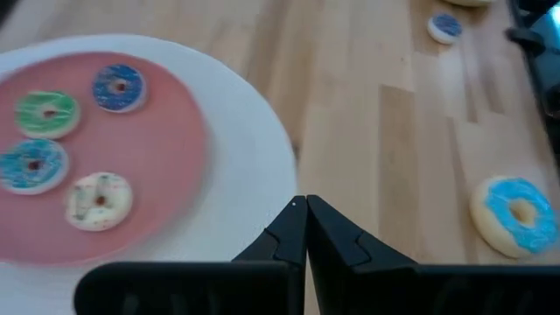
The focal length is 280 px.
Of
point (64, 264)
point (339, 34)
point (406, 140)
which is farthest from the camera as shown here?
point (339, 34)

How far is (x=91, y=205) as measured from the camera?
0.722 feet

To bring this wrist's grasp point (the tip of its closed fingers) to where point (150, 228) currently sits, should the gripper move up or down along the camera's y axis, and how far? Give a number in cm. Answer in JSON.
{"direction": "down", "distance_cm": 3.4}

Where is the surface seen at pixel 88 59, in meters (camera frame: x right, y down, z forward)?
(-0.185, -0.097, 0.269)

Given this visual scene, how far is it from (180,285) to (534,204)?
36.9 cm

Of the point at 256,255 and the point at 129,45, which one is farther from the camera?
the point at 129,45

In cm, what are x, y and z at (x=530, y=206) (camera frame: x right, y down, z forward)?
(25.2, 4.7, 28.4)

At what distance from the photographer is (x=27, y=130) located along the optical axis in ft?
0.780

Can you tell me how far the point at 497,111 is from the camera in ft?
1.222

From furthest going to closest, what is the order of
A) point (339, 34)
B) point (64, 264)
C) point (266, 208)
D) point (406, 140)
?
1. point (339, 34)
2. point (406, 140)
3. point (266, 208)
4. point (64, 264)

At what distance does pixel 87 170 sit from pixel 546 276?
0.292 meters

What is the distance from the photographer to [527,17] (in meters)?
0.479

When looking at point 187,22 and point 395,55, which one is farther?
point 395,55

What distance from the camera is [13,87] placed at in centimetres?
24.6

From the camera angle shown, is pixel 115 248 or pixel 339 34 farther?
pixel 339 34

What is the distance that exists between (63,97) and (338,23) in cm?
33.7

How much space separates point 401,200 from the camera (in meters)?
0.294

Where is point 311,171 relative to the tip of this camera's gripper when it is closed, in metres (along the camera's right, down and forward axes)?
(0.021, -0.008, 0.182)

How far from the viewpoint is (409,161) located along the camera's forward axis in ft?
1.039

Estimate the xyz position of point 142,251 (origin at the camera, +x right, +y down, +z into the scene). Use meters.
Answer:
(-0.115, 0.075, 0.231)

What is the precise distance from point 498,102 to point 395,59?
0.152m

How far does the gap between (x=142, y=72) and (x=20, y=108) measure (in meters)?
0.104

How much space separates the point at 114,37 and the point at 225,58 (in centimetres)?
12.5

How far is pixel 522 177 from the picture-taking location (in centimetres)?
33.4

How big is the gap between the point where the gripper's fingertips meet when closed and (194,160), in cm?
16.4

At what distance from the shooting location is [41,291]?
0.672 ft

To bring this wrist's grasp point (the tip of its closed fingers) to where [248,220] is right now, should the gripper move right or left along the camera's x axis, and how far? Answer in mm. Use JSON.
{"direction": "left", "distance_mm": 40}
